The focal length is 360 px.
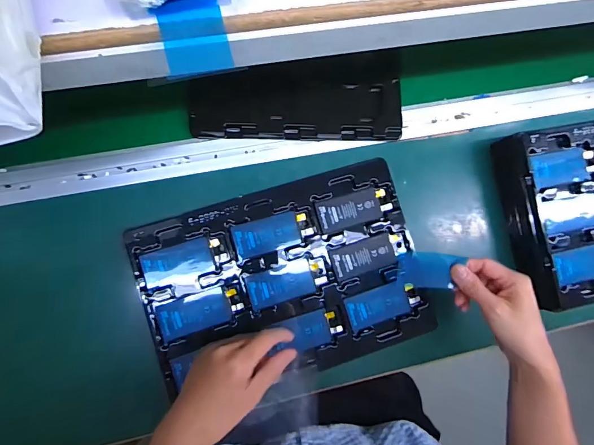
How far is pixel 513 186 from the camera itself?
48.7 cm

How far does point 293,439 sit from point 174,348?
0.170m

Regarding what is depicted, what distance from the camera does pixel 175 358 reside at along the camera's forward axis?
1.365 feet

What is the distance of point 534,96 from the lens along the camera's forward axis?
1.730ft

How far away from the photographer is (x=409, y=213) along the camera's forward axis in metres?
0.488

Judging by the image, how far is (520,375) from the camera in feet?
1.289

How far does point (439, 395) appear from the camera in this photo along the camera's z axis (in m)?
0.777

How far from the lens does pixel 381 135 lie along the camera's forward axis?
48.5cm

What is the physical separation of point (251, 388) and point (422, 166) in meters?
0.354

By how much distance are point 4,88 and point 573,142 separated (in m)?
0.579

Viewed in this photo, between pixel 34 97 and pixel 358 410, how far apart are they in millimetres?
479

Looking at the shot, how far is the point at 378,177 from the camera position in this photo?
0.464 m

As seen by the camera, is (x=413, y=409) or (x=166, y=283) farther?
(x=413, y=409)

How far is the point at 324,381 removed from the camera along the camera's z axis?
0.447 metres

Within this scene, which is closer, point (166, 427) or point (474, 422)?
point (166, 427)

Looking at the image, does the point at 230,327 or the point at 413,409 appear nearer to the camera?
the point at 230,327

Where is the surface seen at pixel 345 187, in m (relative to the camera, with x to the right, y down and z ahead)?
(0.061, -0.045, 0.459)

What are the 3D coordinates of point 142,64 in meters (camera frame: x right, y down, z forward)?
(-0.111, -0.113, 0.260)

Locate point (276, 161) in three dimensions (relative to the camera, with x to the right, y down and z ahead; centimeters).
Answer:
(-2.7, -8.0, 47.6)

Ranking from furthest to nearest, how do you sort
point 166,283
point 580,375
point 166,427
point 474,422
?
point 580,375 > point 474,422 > point 166,283 > point 166,427

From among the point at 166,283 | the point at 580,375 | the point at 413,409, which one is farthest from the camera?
the point at 580,375

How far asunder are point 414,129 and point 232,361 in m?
0.381

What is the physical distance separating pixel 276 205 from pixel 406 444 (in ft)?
1.019
